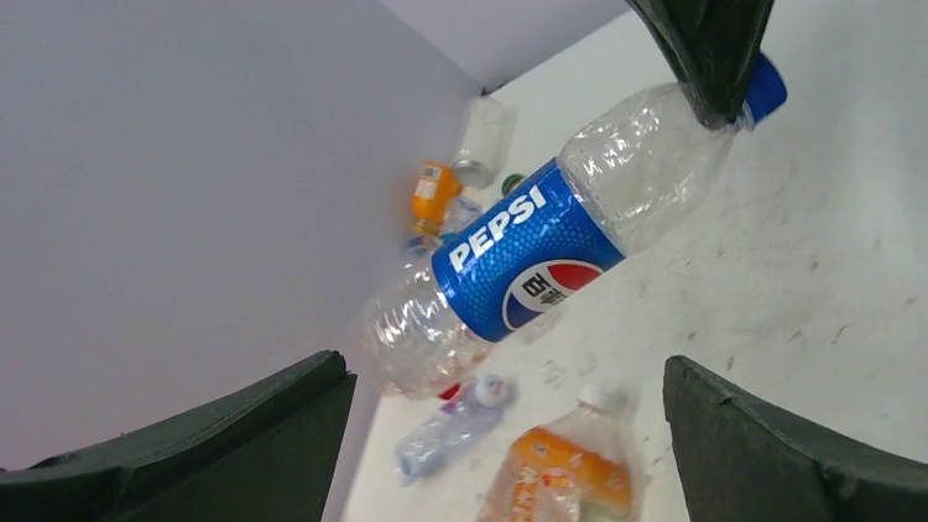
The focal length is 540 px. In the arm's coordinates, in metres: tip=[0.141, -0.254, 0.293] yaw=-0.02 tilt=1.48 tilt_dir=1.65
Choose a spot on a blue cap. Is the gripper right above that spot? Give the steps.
Blue cap: at (766, 92)
Spot straight below the gripper: (858, 512)
Error right in the picture ≈ 0.071 m (as if seen from straight overhead; perspective puts the point's pixel left of the landing spot)
Error up in the picture ≈ 0.120 m
Picture right, in the arm's axes = (cos(yaw), sin(yaw)) = (cos(-0.02), sin(-0.02)) = (1.000, -0.020)
Picture up, in the arm's axes = (-sin(yaw), cos(yaw)) = (0.020, 1.000)
Move = error right × picture right + error up × picture up = 0.071 × (1.000, -0.020) + 0.120 × (0.020, 1.000) = (0.073, 0.119) m
New position = tip + move = (0.141, -0.254) + (0.073, 0.119) = (0.214, -0.135) m
Distance to move = √(0.073² + 0.119²) = 0.140 m
Lined up (within 0.02 m)? 0.140 ≥ 0.02, so no
